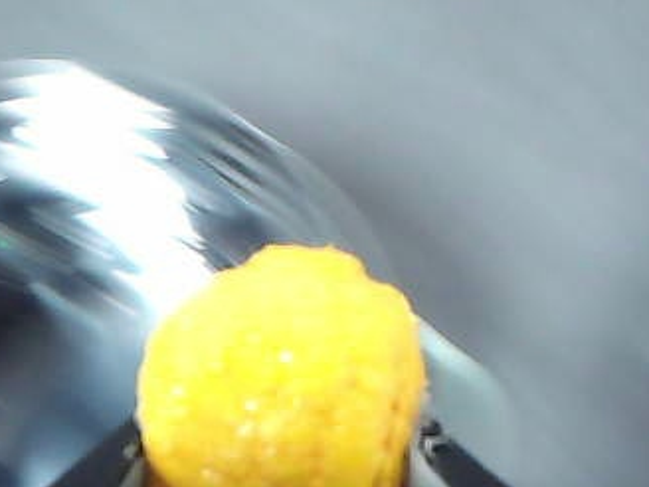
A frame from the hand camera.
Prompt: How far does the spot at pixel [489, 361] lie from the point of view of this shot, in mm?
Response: Somewhere near 425 millimetres.

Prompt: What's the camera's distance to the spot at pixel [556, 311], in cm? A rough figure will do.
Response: Estimated at 43 centimetres.

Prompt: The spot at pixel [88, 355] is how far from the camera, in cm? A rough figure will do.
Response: Approximately 40 centimetres.

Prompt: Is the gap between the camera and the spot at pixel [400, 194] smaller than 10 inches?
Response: no

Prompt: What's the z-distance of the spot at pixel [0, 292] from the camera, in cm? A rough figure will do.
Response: It's about 39 centimetres away.

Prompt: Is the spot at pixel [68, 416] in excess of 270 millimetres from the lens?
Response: yes

